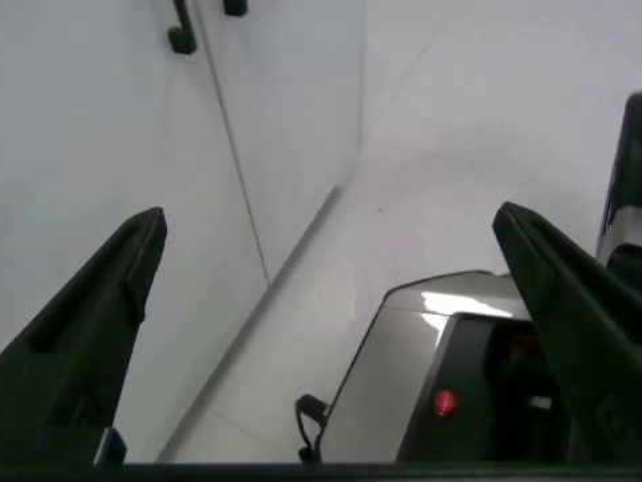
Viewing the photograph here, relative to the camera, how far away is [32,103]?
29.9 centimetres

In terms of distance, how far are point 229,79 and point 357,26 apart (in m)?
0.360

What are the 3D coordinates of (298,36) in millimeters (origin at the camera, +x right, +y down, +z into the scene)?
(-31, -276, 592)

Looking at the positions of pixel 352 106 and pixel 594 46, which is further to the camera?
pixel 594 46

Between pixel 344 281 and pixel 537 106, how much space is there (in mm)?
704

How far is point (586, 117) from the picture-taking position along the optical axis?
1.122 meters

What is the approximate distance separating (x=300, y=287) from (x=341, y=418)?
1.269 ft

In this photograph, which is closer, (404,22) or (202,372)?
(202,372)

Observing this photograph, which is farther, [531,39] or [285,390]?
[531,39]

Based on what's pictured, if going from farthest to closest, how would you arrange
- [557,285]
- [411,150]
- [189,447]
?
[411,150] → [189,447] → [557,285]

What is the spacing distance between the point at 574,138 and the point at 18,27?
1152 millimetres

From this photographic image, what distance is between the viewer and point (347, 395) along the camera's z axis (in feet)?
1.827

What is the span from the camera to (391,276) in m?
0.906

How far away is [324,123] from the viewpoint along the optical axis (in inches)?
29.70

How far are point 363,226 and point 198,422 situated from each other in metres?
0.514

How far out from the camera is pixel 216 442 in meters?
0.733

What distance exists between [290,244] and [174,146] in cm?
37.2

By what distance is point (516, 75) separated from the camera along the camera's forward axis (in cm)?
119.9

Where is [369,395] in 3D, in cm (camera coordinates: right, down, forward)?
(6.1, 19.7, 55.4)

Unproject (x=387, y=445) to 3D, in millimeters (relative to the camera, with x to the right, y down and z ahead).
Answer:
(78, 245, 520)

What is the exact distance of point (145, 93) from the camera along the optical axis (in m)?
0.387

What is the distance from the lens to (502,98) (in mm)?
1154

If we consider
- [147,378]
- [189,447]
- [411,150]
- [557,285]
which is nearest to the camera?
[557,285]
